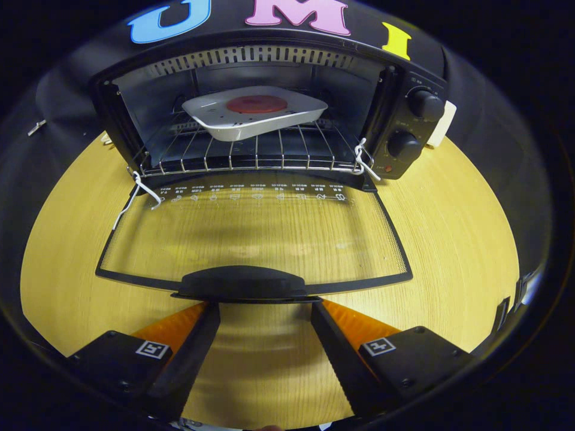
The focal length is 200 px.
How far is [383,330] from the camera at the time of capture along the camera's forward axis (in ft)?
0.274

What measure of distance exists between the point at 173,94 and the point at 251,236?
0.269 metres

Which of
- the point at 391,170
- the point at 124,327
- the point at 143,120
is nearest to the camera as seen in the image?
the point at 124,327

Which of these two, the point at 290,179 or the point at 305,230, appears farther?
the point at 290,179

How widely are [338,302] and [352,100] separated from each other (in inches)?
9.57

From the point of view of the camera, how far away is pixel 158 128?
0.189 m

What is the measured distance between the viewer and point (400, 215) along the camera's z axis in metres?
0.221

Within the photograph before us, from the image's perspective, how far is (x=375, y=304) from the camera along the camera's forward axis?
0.152 m

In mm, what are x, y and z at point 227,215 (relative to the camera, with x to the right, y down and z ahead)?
(-61, -1, 195)

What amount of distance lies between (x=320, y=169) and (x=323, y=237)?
77mm

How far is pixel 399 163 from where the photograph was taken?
203mm

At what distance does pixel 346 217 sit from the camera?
21.0 cm

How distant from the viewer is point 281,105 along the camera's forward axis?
201 mm

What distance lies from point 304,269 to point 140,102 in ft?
0.875

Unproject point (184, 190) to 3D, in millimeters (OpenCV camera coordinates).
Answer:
(-123, -36, 211)

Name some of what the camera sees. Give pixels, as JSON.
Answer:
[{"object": "tabletop", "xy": [453, 239]}, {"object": "door handle", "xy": [242, 283]}]

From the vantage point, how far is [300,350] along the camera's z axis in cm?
12.2

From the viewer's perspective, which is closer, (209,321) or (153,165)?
(209,321)
